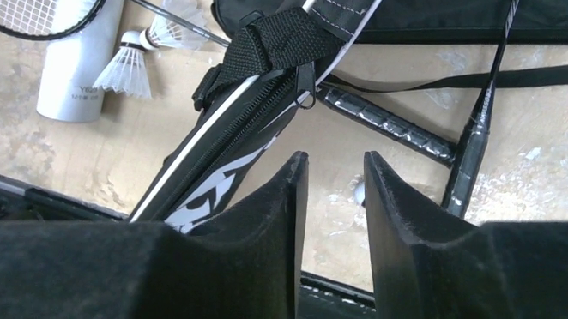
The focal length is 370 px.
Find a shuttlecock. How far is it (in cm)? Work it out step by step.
Location: (124, 76)
Endpoints: (122, 92), (135, 31)
Span in pixels = √((135 − 122)² + (92 − 31)²) = 62 px
Actual span ≈ 7.6 cm
Depth = focal length × actual span / span in pixels = 370 × 7.6 / 62 = 45.4 cm
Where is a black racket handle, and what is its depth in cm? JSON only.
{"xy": [359, 109], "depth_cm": 37.9}
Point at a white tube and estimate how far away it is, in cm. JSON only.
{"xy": [79, 57], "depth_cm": 42.2}
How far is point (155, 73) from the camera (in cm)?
46.5
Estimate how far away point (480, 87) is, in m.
0.376
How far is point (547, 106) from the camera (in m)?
0.368
